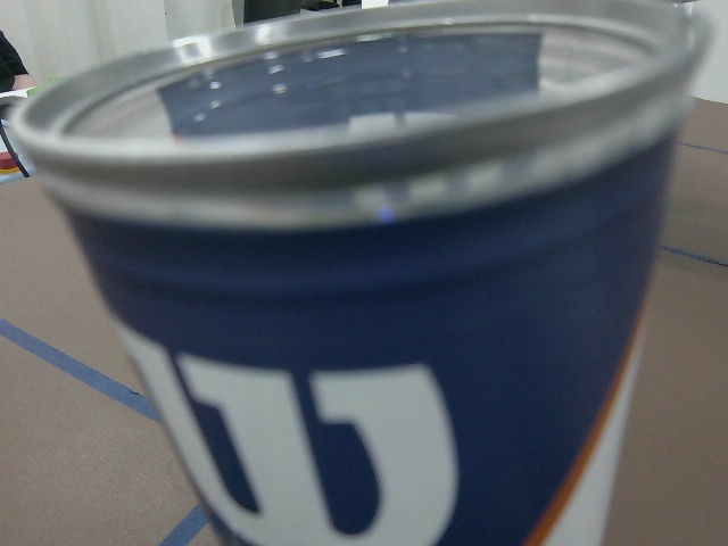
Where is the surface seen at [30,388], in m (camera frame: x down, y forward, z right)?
(0.063, 0.293, -0.186)

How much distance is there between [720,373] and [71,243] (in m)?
0.487

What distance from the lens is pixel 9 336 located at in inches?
12.88

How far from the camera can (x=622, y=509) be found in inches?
10.12

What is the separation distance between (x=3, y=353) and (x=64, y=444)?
0.298ft

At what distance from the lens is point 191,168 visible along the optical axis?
14.8cm

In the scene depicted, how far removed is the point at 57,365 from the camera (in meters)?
0.310

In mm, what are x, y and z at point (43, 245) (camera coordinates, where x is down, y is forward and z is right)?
(-24, 421, -256)

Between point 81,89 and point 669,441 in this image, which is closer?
point 81,89

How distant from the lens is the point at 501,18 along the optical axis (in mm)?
281

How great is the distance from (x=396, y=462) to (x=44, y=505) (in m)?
0.185

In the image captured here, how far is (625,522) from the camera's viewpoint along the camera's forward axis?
0.251 m

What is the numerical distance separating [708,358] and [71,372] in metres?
0.411

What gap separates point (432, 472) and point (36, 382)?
25.3 centimetres

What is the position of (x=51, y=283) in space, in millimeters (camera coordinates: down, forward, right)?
(6, 378, -224)

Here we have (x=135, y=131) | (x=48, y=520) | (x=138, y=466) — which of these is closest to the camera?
(x=135, y=131)

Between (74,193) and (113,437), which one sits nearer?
(74,193)

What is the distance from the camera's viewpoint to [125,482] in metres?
0.249

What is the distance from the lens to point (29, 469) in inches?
9.89

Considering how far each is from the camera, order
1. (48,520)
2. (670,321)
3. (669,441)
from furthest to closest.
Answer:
(670,321) → (669,441) → (48,520)

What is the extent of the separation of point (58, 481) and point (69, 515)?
21mm

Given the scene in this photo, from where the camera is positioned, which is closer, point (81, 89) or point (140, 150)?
point (140, 150)

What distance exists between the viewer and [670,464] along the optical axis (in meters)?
0.282
